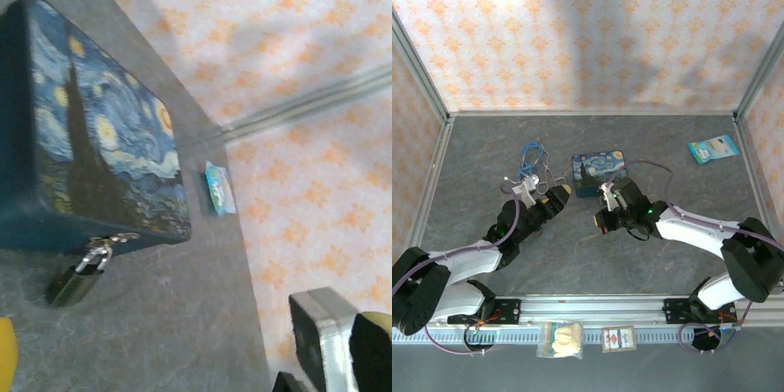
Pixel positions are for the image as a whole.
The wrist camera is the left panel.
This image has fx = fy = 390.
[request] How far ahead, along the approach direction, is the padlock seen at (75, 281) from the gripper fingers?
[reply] approx. 129 millimetres
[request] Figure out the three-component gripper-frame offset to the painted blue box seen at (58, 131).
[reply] left: 65 millimetres, up: 14 millimetres, forward: 118 millimetres
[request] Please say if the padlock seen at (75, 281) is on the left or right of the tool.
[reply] left
